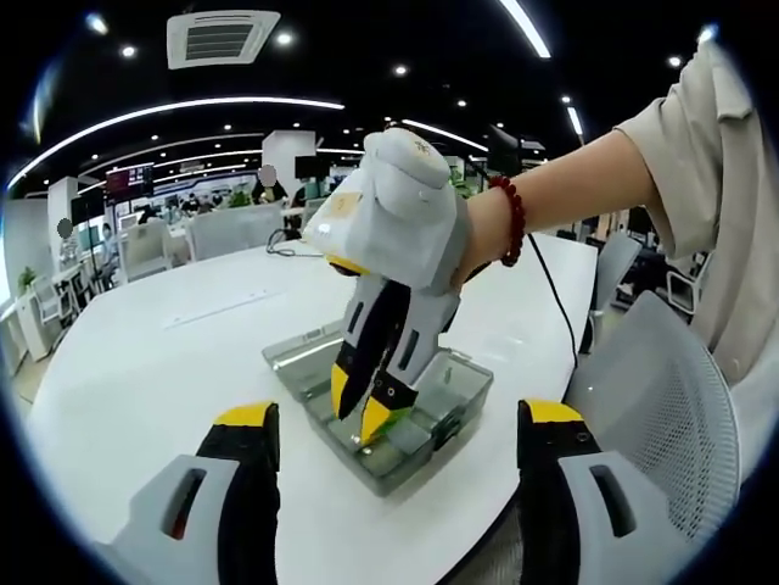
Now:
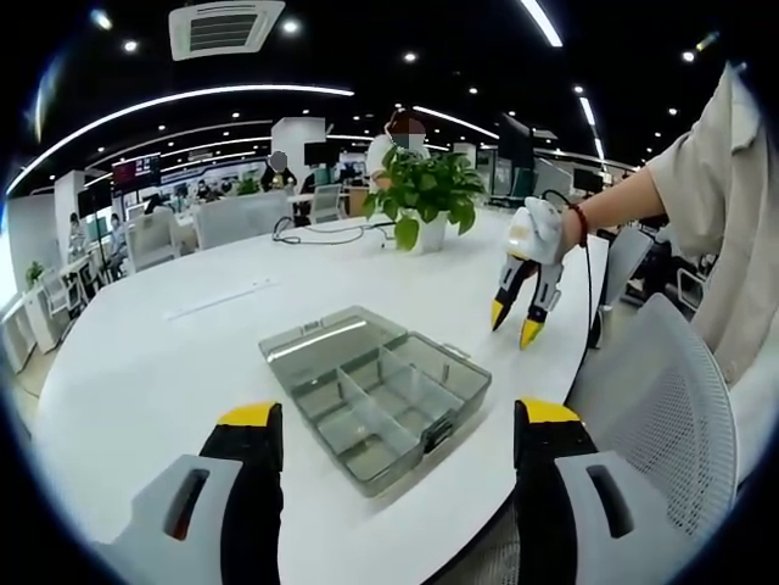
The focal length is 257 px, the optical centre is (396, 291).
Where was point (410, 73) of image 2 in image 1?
[400, 87]
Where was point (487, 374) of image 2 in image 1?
[489, 373]
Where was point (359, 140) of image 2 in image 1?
[349, 154]
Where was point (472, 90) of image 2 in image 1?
[461, 103]
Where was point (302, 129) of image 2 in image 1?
[293, 143]
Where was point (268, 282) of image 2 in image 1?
[265, 292]
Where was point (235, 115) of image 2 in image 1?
[227, 127]
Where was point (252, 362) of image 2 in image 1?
[255, 369]
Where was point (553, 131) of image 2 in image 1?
[541, 141]
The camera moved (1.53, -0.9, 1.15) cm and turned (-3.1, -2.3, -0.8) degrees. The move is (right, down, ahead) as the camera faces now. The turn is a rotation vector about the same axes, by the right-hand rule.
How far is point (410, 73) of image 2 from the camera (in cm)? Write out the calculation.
Match in image 1: (400, 87)
Lens distortion: too large to triangulate
Depth by eye: about 324.6 cm
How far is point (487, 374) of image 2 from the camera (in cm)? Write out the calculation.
Match in image 1: (489, 373)
Lens distortion: too large to triangulate
Depth by eye: about 23.2 cm
